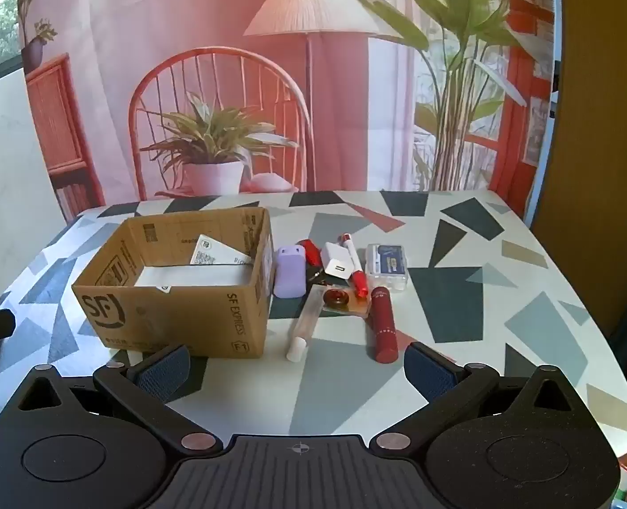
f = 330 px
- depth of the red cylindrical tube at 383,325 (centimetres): 36
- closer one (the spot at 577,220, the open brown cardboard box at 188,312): open brown cardboard box at 188,312
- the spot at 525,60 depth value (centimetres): 49
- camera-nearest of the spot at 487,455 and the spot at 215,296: spot at 487,455
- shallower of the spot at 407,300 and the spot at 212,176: spot at 407,300
